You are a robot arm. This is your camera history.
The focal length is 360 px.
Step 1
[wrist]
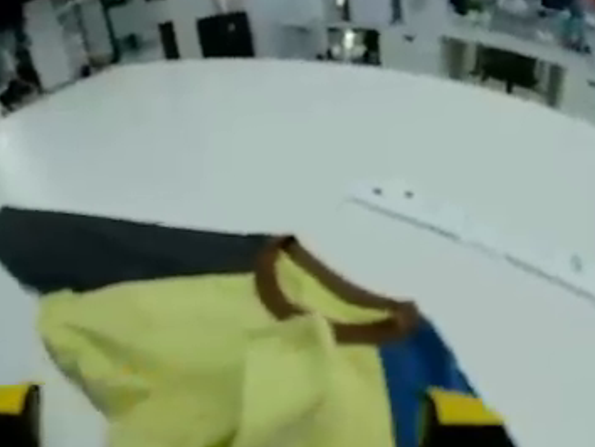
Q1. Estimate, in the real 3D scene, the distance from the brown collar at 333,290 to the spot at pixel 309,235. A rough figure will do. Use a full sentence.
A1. The segment joining the brown collar at 333,290 and the spot at pixel 309,235 has a length of 8 cm.

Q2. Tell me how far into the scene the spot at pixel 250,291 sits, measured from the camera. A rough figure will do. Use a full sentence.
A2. From the viewpoint of this photo, the spot at pixel 250,291 is 27 cm away.

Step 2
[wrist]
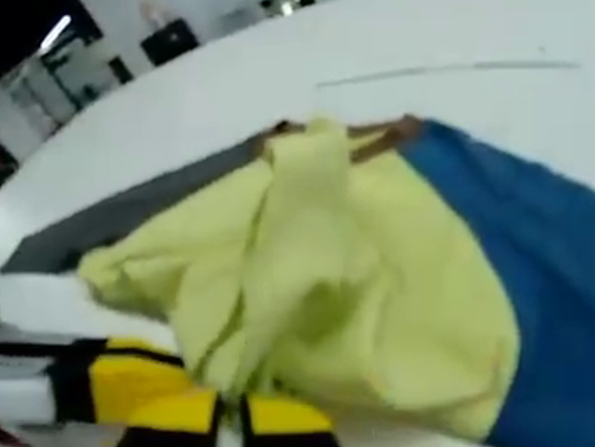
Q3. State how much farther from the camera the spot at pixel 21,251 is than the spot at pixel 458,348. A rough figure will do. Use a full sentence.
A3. Depth-wise, the spot at pixel 21,251 exceeds the spot at pixel 458,348 by 31 cm.

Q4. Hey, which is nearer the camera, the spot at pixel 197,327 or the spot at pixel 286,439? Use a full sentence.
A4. Out of the spot at pixel 197,327 and the spot at pixel 286,439, closest to the camera is the spot at pixel 286,439.

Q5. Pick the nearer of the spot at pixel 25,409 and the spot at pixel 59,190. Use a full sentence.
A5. Out of the spot at pixel 25,409 and the spot at pixel 59,190, closest to the camera is the spot at pixel 25,409.

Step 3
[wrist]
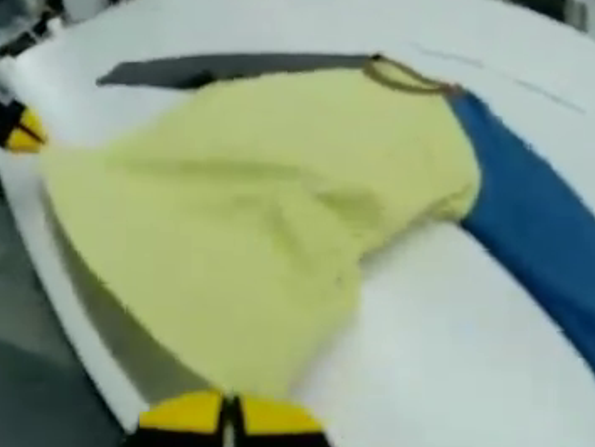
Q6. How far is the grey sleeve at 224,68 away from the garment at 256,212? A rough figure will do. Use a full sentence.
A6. The Euclidean distance from the grey sleeve at 224,68 to the garment at 256,212 measures 34 cm.

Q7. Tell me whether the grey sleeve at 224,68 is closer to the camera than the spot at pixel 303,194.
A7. No.

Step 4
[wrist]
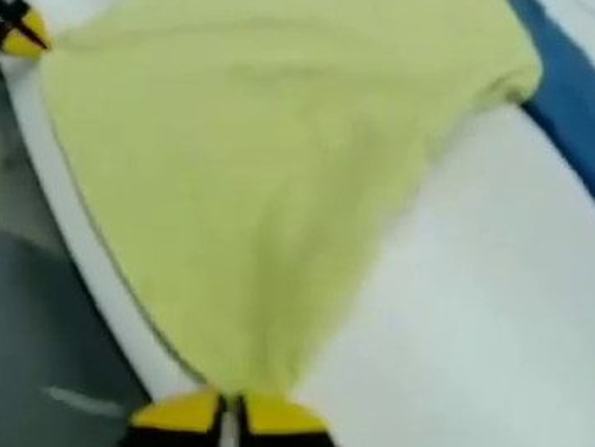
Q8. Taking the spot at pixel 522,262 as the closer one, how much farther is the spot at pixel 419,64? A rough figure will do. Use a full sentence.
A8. Relative to the spot at pixel 522,262, the spot at pixel 419,64 is further back by 6 cm.

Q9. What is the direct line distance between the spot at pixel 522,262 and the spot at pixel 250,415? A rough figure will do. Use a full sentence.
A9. A straight line from the spot at pixel 522,262 to the spot at pixel 250,415 would be 13 cm long.

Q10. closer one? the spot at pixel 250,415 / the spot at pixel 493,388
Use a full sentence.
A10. Comparing how far the spot at pixel 250,415 and the spot at pixel 493,388 are from the camera, the nearer is the spot at pixel 250,415.

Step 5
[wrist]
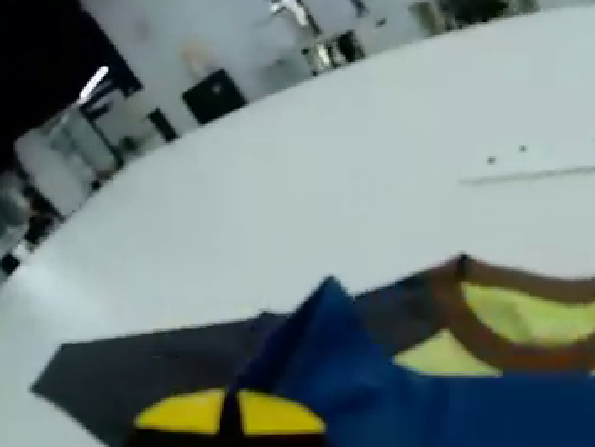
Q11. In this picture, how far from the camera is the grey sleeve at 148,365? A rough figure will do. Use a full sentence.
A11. The grey sleeve at 148,365 lies at roughly 27 cm from the camera.

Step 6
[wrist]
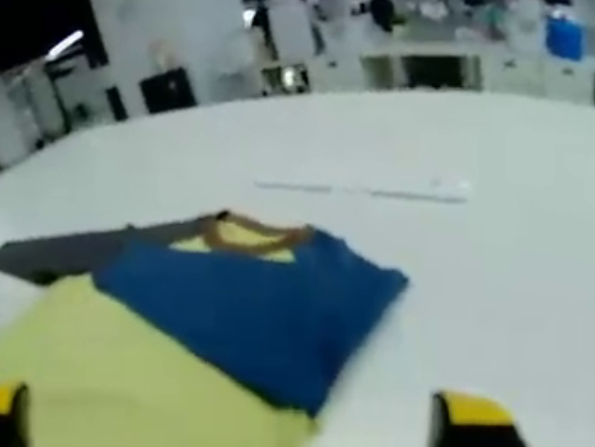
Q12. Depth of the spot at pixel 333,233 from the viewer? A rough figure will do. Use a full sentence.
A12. The picture puts the spot at pixel 333,233 at a depth of 38 cm.

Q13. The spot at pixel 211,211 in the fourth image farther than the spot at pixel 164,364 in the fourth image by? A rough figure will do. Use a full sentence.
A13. The range offset of the spot at pixel 211,211 in the fourth image beyond the spot at pixel 164,364 in the fourth image is 3 cm.

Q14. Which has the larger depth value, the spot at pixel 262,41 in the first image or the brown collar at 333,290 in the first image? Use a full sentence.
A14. Of the spot at pixel 262,41 in the first image and the brown collar at 333,290 in the first image, the more distant from the viewpoint is the spot at pixel 262,41 in the first image.

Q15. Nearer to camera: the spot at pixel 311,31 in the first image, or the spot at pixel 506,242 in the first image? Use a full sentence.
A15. Of the two, the spot at pixel 311,31 in the first image and the spot at pixel 506,242 in the first image, the one nearest the camera is the spot at pixel 506,242 in the first image.

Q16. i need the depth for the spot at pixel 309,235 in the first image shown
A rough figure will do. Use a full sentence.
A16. By my estimate, the spot at pixel 309,235 in the first image shown is 33 cm from the camera.

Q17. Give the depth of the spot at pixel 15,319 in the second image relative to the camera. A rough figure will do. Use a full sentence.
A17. From the lens, the spot at pixel 15,319 in the second image is about 28 cm away.

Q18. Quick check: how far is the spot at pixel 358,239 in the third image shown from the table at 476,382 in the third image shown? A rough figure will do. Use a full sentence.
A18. The straight-line distance between the spot at pixel 358,239 in the third image shown and the table at 476,382 in the third image shown is 12 cm.

